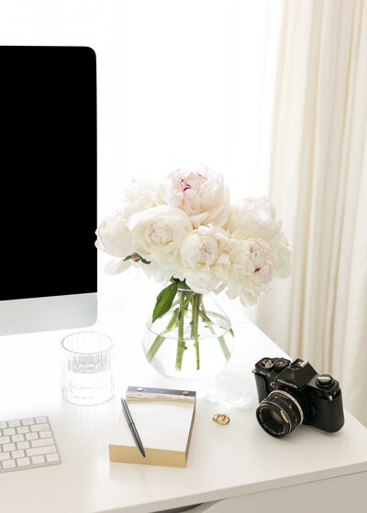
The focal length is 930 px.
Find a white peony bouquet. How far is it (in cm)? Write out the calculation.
Position in the image: (194, 242)
Opposite edges: (103, 222), (288, 266)
Apparent span = √((288 - 103)² + (266 - 222)²) = 190 px
Real span ≈ 26.9 cm
Depth = focal length · real span / apparent span = 930 · 26.9 / 190 = 131.7 cm
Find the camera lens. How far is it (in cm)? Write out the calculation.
Position in the image: (279, 413)
Opposite edges: (260, 424), (298, 403)
Apparent span = √((298 - 260)² + (424 - 403)²) = 43 px
Real span ≈ 6.2 cm
Depth = focal length · real span / apparent span = 930 · 6.2 / 43 = 134.1 cm
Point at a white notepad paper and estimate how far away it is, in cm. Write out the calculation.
Position in the image: (155, 427)
Opposite edges: (121, 462), (191, 391)
Apparent span = √((191 - 121)² + (462 - 391)²) = 100 px
Real span ≈ 13.7 cm
Depth = focal length · real span / apparent span = 930 · 13.7 / 100 = 127.4 cm
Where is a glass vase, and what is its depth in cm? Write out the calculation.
Position in the image: (189, 337)
Opposite edges: (152, 365), (224, 311)
Apparent span = √((224 - 152)² + (365 - 311)²) = 90 px
Real span ≈ 13.7 cm
Depth = focal length · real span / apparent span = 930 · 13.7 / 90 = 141.6 cm
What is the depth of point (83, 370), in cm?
137.7
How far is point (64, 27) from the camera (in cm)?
177.4
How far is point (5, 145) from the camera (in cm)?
129.7
